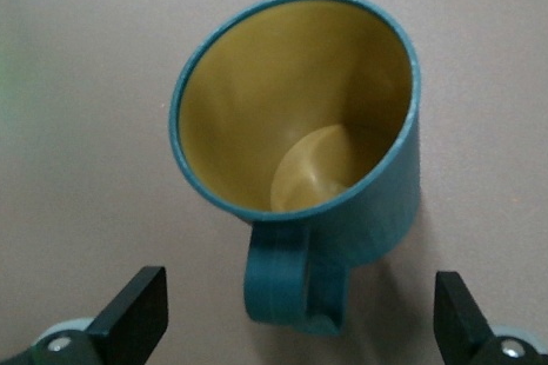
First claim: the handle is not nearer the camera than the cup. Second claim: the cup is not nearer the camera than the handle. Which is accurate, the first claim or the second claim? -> The second claim
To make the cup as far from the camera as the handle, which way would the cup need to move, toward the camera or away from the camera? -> Toward the camera
